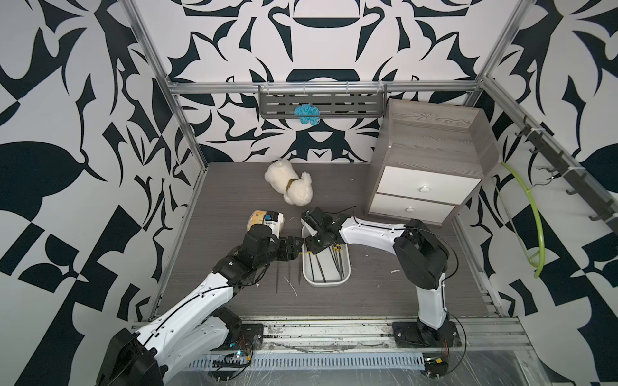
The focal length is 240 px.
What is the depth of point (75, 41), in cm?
58.3
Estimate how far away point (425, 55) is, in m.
0.875
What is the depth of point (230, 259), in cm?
59.8
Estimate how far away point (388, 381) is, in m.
0.686
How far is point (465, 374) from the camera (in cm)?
69.6
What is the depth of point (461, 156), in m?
0.820
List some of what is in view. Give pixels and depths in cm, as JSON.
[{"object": "green hose loop", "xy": [543, 242], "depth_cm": 65.0}, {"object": "white plush toy dog", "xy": [297, 190], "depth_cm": 101.7}, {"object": "teal crumpled cloth", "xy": [309, 109], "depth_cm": 92.0}, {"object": "grey wooden drawer cabinet", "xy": [427, 157], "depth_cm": 81.1}]
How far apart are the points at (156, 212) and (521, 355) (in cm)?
127.9
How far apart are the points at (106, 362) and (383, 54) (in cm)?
108.5
